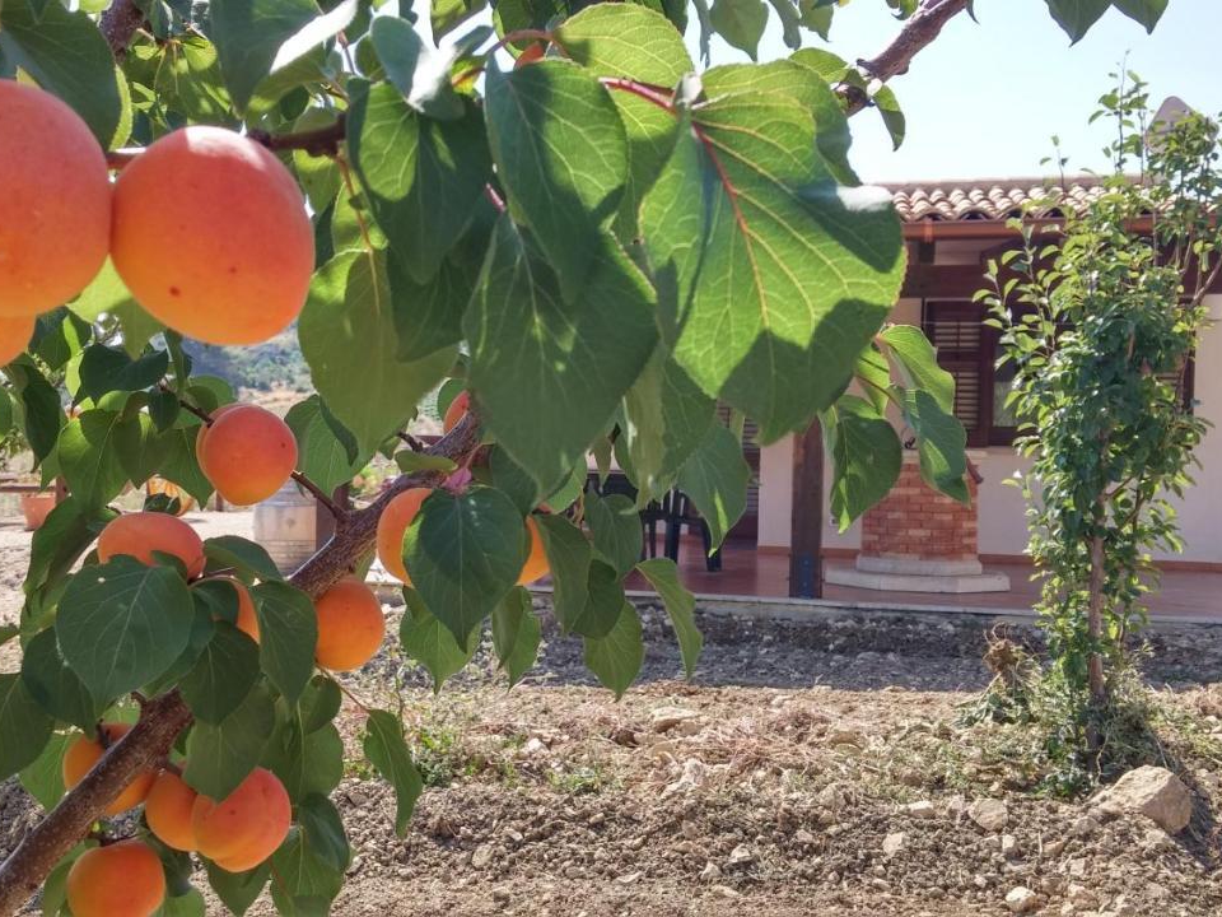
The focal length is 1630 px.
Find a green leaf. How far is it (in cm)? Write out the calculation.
Position in the image: (768, 248)
Edges: (749, 65), (788, 431)
Apparent size = √((788 − 749)² + (431 − 65)²) = 368 px
True size ≈ 7.5 cm
Depth = focal length × true size ÷ apparent size = 1630 × 7.5 ÷ 368 = 33.2 cm
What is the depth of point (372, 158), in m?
0.338
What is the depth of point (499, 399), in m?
0.334
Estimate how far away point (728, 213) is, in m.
0.333
